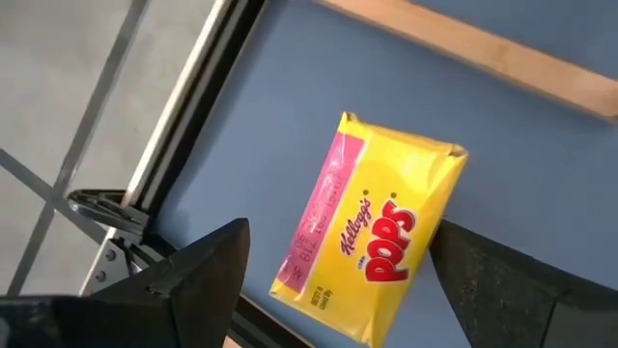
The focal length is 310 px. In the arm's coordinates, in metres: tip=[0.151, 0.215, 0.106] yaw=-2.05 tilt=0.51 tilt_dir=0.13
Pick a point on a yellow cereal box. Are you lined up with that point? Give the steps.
Yellow cereal box: at (391, 169)
Going straight down, the gripper lands at: (340, 231)
Error right in the picture ≈ 0.018 m
Error up in the picture ≈ 0.020 m
Picture right, in the arm's axes = (cos(yaw), sin(yaw)) = (cos(-2.05), sin(-2.05)) = (-0.461, -0.887)
Picture up, in the arm's axes = (-sin(yaw), cos(yaw)) = (0.887, -0.461)
Move = error right × picture right + error up × picture up = 0.018 × (-0.461, -0.887) + 0.020 × (0.887, -0.461) = (0.009, -0.025) m
Target = tip + move = (0.151, 0.215) + (0.009, -0.025) = (0.160, 0.190) m
Length of the move = √(0.009² + (-0.025)²) = 0.027 m
Lined up (within 0.02 m)? 0.027 ≥ 0.02, so no
